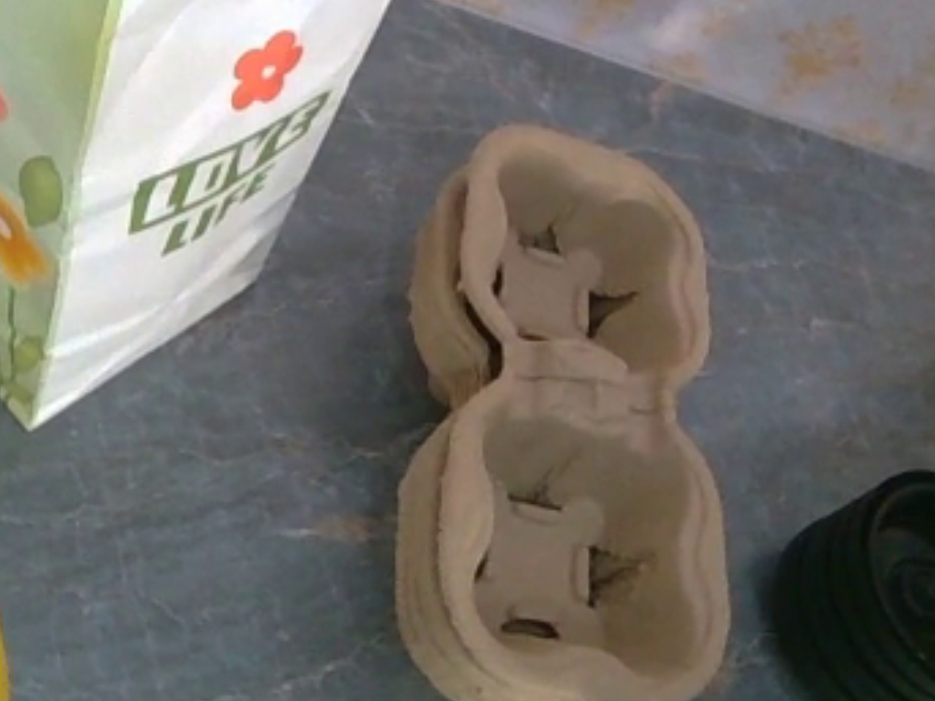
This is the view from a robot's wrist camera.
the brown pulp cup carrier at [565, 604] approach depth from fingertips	22 centimeters
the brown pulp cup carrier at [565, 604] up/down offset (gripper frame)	21 centimeters down
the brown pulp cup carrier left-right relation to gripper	right
